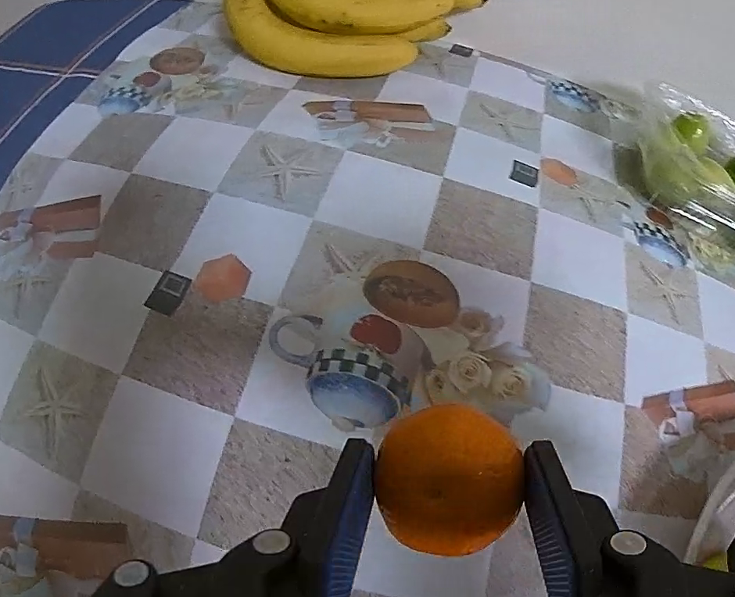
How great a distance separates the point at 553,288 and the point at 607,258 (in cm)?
5.3

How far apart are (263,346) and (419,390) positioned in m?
0.08

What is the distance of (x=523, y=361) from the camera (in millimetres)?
247

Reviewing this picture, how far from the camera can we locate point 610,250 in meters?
0.29

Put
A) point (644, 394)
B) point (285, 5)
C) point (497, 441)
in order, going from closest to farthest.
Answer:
1. point (497, 441)
2. point (644, 394)
3. point (285, 5)

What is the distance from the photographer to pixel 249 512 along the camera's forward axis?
0.20 meters

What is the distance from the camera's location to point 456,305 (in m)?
0.26

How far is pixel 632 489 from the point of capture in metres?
0.21

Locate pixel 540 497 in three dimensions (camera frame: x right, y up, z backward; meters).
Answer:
(0.035, -0.041, -0.088)

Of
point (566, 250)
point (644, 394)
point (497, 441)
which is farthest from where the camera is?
point (566, 250)

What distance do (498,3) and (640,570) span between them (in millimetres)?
447

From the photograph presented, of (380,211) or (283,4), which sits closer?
(380,211)

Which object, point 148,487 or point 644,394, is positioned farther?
point 644,394

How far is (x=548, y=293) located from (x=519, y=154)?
122mm

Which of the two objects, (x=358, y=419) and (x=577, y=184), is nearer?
(x=358, y=419)

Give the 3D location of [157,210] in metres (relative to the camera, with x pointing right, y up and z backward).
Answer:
(-0.131, 0.055, -0.274)

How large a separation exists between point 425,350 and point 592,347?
9.9 cm

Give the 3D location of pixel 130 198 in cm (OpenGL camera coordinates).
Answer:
(-15.3, 6.4, -27.8)

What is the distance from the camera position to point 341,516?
3.22 inches

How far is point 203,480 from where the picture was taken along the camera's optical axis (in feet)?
0.66

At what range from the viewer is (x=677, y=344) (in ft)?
0.85

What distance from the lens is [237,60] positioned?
36.3 centimetres

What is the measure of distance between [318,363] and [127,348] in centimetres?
10.3
